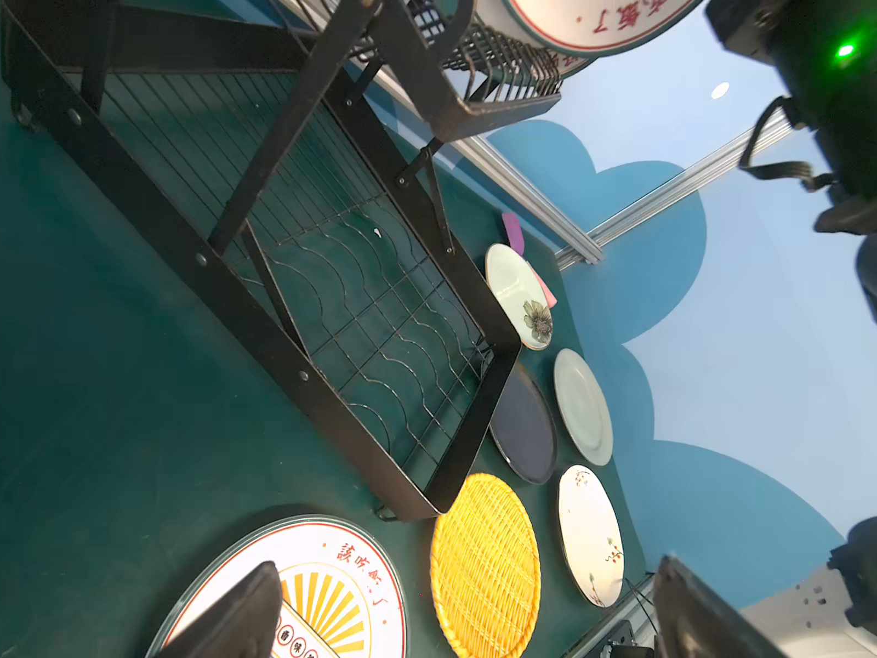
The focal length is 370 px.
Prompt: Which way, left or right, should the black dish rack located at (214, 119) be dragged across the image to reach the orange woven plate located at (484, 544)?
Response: right

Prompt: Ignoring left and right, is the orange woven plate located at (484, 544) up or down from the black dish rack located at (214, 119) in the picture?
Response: down

